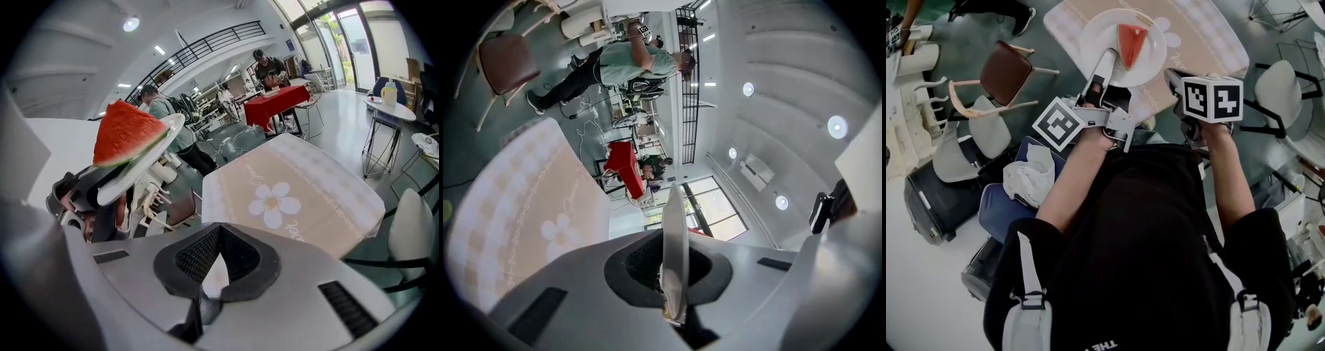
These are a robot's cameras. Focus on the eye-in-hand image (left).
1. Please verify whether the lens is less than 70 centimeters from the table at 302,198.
yes
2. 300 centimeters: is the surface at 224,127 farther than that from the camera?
yes
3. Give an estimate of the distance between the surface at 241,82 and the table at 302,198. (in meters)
Looks like 7.71 meters.
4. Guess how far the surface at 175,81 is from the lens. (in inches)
Roughly 125 inches from the viewpoint.
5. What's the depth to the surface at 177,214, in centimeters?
Roughly 94 centimeters from the viewpoint.
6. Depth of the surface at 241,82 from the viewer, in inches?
I'd say 210 inches.
